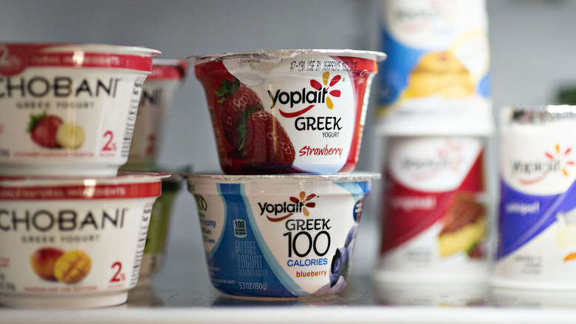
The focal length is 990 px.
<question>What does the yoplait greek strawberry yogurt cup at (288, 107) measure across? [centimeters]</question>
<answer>7.7 centimeters</answer>
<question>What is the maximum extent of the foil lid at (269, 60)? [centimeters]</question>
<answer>9.4 centimeters</answer>
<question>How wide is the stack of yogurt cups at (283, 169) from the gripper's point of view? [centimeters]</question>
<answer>9.5 centimeters</answer>
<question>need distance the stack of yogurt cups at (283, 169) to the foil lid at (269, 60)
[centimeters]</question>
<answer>5.4 centimeters</answer>
